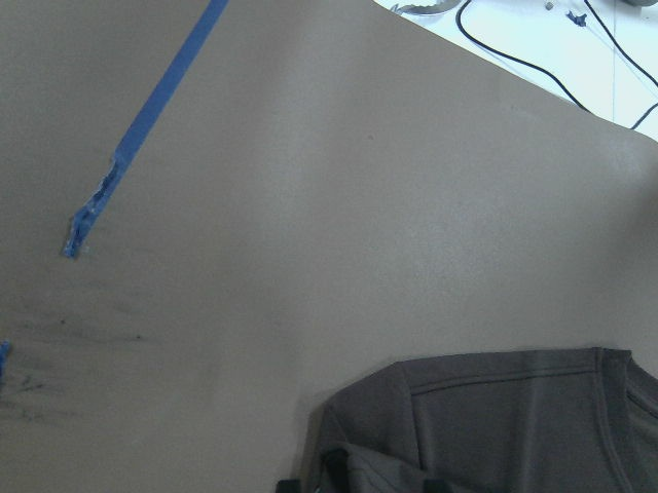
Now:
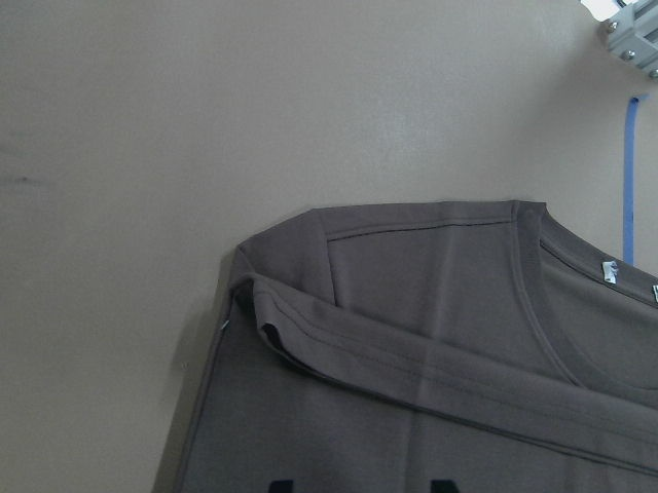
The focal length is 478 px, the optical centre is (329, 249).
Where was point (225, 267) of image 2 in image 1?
[313, 424]
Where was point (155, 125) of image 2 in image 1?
[254, 281]
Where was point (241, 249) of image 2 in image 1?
[329, 407]
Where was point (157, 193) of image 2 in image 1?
[253, 348]
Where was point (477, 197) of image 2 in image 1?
[559, 344]
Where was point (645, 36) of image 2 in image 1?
out of view
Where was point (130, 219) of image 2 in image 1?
[228, 375]
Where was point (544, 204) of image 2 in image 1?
[629, 353]
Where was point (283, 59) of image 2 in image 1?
[369, 211]
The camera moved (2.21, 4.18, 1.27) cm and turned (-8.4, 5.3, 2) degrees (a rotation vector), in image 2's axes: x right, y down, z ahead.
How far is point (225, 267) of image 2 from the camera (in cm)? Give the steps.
In image 1: (313, 424)
Lens distortion: small
Corrected for the turn = (313, 424) rotated by (8.4, -5.3, -2) degrees = (275, 350)
Shift in y = 350 - 267 = 83 px
Pixels from centre = 350 - 249 = 101 px
Depth = (focal length × move down - pixels from centre × move ahead) / shift = (478 × 4.18 - 101 × 1.27) / 83 = (1998.04 - 128.27) / 83 = 1869.77 / 83 = 22.5 cm
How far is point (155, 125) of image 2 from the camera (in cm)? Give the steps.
In image 1: (254, 281)
Lens distortion: small
Corrected for the turn = (254, 281) rotated by (8.4, -5.3, -2) degrees = (208, 214)
Shift in y = 214 - 125 = 89 px
Pixels from centre = 214 - 249 = -35 px
Depth = (focal length × move down - pixels from centre × move ahead) / shift = (478 × 4.18 - (-35) × 1.27) / 89 = (1998.04 - (-44.45)) / 89 = 2042.49 / 89 = 22.9 cm
